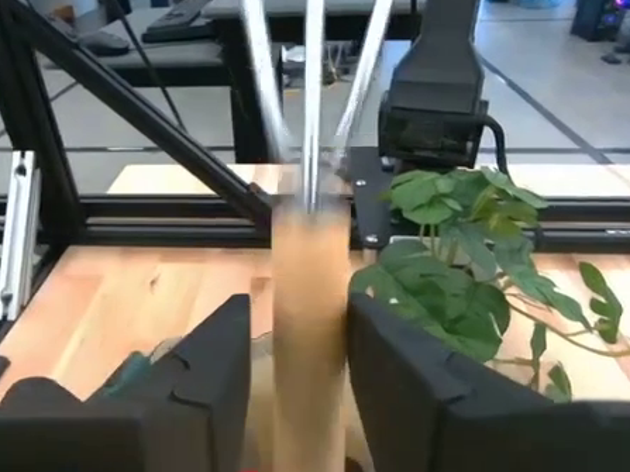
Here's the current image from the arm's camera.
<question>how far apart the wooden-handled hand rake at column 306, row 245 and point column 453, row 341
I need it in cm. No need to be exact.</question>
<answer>19</answer>
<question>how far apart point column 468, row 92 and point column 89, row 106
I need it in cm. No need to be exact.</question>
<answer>338</answer>
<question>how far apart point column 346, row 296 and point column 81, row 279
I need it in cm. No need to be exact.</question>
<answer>38</answer>
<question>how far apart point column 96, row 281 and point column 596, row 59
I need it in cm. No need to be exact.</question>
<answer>463</answer>
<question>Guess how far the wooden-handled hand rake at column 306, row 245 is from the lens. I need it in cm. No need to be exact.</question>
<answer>10</answer>
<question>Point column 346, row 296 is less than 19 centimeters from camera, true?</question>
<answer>Yes.</answer>
